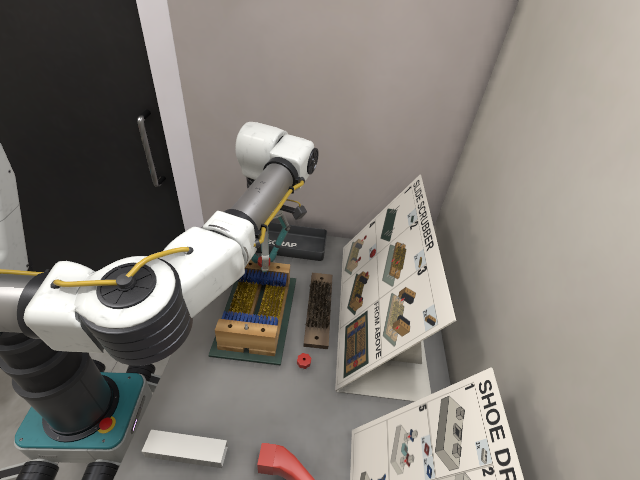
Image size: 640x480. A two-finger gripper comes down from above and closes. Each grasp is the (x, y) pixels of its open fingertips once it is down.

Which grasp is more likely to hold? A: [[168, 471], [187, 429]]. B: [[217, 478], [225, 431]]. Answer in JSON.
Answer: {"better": "A", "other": "off_balance"}

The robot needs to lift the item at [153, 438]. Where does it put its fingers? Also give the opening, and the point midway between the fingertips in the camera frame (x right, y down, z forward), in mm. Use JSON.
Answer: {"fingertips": [[180, 469], [192, 432]], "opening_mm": 57, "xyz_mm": [-224, 354, 607]}

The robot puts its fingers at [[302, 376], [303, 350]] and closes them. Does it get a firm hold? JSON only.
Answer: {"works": false, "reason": "blocked"}

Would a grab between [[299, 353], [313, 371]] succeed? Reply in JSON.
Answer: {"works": true}

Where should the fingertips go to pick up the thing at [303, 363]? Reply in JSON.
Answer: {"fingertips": [[291, 362], [315, 364]]}

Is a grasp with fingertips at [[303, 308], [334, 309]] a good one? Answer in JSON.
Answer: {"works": true}

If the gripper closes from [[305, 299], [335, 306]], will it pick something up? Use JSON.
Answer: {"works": true}

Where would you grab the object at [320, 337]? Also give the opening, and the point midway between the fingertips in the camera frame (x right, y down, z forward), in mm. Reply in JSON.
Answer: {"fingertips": [[304, 304], [333, 307]], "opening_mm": 69, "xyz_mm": [-2, 157, 857]}

